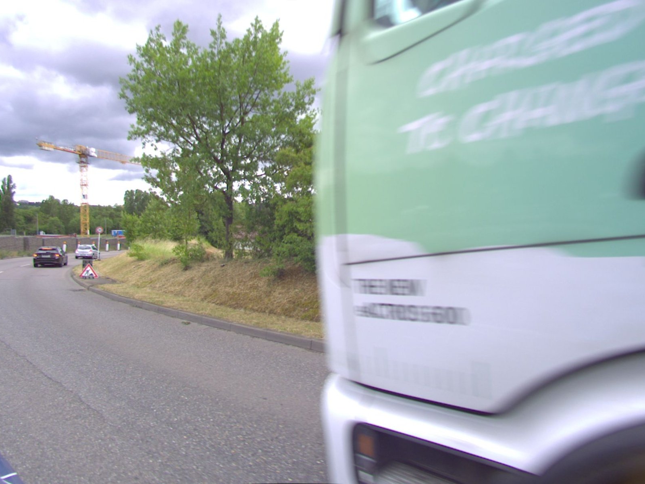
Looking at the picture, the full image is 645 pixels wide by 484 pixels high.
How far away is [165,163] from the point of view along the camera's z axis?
1466 centimetres

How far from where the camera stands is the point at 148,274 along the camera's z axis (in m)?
16.1

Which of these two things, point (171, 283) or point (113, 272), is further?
point (113, 272)

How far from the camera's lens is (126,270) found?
791 inches

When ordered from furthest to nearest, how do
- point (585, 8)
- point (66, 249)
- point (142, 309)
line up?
point (66, 249)
point (142, 309)
point (585, 8)

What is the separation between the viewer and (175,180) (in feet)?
56.1

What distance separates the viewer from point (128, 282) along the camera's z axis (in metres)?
16.0

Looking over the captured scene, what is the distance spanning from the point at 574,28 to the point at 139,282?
16166 mm

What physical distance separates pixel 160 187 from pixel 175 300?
8.88 meters

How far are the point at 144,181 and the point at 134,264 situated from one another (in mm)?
4908

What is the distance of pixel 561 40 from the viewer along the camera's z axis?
3.79 feet

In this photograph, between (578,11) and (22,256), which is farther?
(22,256)

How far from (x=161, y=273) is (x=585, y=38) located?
52.2 feet

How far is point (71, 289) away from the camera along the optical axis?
15.8 meters

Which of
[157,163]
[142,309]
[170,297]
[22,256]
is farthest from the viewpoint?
[22,256]

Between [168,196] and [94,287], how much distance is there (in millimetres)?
4868

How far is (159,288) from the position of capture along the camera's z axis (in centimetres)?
1324

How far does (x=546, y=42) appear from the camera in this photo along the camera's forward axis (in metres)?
1.31

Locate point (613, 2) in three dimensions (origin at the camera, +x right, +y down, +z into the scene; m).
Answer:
(0.78, -0.63, 1.14)

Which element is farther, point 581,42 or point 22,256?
point 22,256

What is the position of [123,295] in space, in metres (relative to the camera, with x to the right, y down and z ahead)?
(-6.40, 1.68, 12.49)

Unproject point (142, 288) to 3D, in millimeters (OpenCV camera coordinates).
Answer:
(-6520, 1648, 14109)

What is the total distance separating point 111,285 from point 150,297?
252 inches
